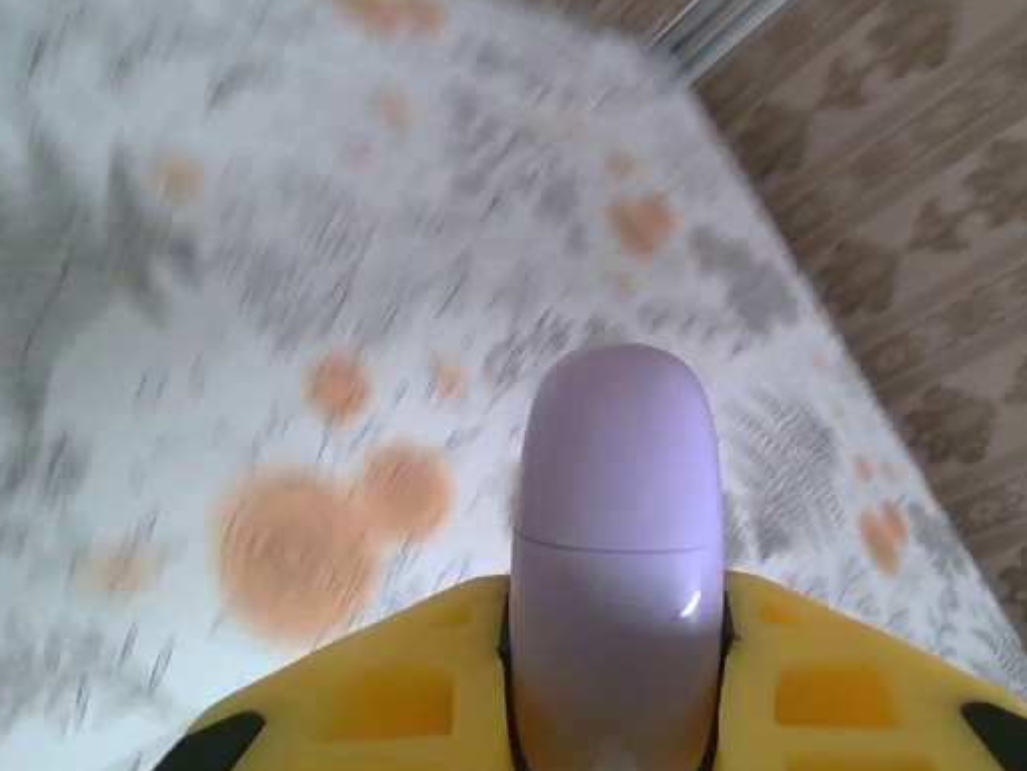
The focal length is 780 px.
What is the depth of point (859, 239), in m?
0.651
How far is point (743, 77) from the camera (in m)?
0.693
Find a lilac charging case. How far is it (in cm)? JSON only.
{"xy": [617, 529], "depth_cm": 6.8}
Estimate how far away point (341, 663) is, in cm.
7.3
